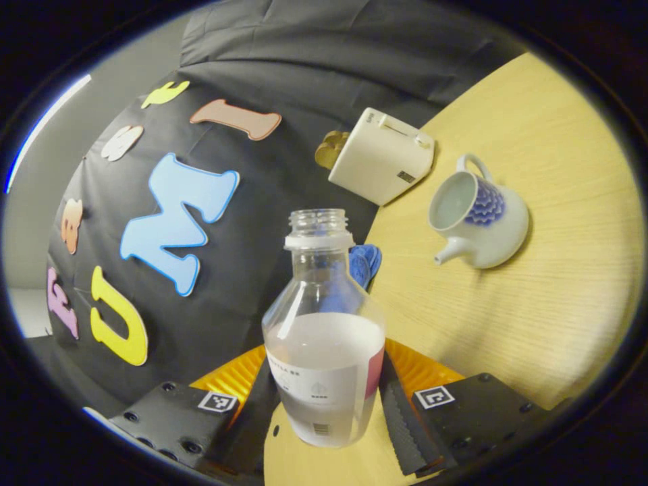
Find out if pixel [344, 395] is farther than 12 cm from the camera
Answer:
nope
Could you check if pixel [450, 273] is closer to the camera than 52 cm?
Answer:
yep
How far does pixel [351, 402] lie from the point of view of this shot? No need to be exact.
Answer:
That's 8 cm.
